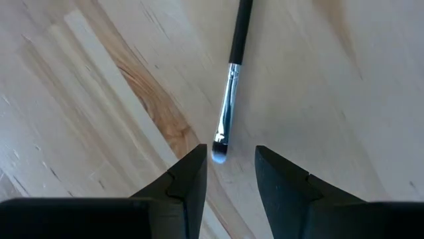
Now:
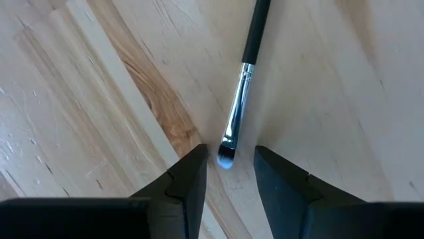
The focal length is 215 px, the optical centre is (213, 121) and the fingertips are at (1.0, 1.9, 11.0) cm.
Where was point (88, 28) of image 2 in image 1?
[85, 40]
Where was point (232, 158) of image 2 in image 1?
[225, 153]
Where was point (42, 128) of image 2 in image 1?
[46, 135]
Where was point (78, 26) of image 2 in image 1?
[76, 39]
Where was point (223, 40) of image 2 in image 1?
[210, 43]
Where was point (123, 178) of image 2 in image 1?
[125, 178]
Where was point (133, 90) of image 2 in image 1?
[130, 95]
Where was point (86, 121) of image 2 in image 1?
[87, 125]
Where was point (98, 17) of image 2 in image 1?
[94, 30]
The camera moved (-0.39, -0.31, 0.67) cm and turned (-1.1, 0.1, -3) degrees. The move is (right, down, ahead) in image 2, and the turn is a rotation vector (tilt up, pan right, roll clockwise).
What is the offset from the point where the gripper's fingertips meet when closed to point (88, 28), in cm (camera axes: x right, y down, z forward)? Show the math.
In image 1: (85, 40)
Lens distortion: small
Without the rotation = (85, 40) rotated by (1.1, -0.1, 3) degrees = (88, 28)
Shift in x = 88 - 88 = 0 px, too small to triangulate
Depth by eye: about 9.7 cm
Right of the camera = (x - centre x) * depth / focal length = (88 - 213) * 9.7 / 215 = -5.6 cm
Down from the camera = (y - centre y) * depth / focal length = (28 - 121) * 9.7 / 215 = -4.2 cm
Offset = (right, down, depth) - fingertips = (-5.6, -4.2, 9.7) - (1.0, 1.9, 11.0) = (-6.6, -6.1, -1.3) cm
Between the fingers? no
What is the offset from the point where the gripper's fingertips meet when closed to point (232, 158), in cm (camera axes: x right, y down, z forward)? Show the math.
In image 1: (225, 153)
Lens distortion: small
Without the rotation = (225, 153) rotated by (1.1, -0.1, 3) degrees = (223, 149)
Shift in x = 223 - 232 = -9 px, too small to triangulate
Depth by eye: about 10.5 cm
Right of the camera = (x - centre x) * depth / focal length = (232 - 213) * 10.5 / 215 = 0.9 cm
Down from the camera = (y - centre y) * depth / focal length = (158 - 121) * 10.5 / 215 = 1.8 cm
Offset = (right, down, depth) - fingertips = (0.9, 1.8, 10.5) - (1.0, 1.9, 11.0) = (-0.1, -0.1, -0.5) cm
Between the fingers? yes
